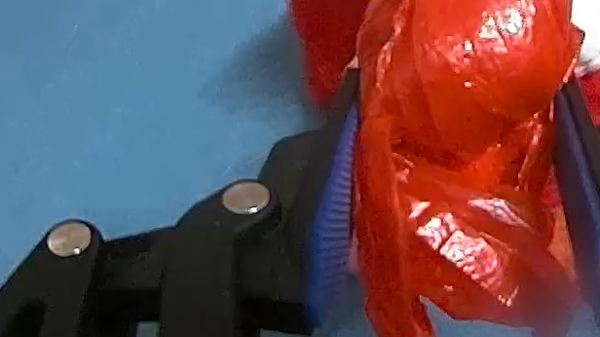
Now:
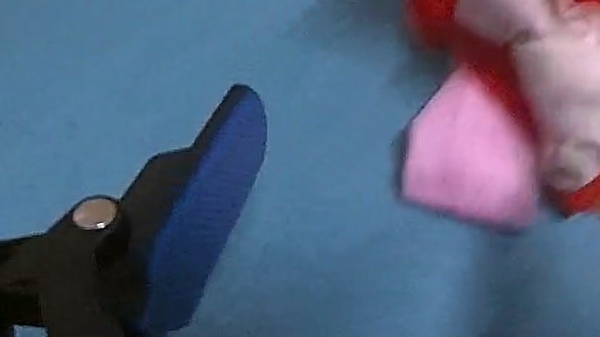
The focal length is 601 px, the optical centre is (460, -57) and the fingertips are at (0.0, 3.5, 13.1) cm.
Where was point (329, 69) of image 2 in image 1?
[236, 131]
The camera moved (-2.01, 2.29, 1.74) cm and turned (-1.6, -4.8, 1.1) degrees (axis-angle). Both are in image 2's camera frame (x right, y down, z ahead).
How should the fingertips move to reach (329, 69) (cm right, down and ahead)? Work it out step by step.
Match in image 1: (236, 131)
Lens distortion: too large to triangulate
Depth ≈ 21.2 cm
Right of the camera ≈ -4.8 cm
Down from the camera ≈ 4.6 cm
From the fingertips = (right, down, depth) - fingertips = (-4.8, 4.6, 21.2) - (0.0, 3.5, 13.1) = (-4.8, 1.1, 8.1) cm
Between the fingers? no
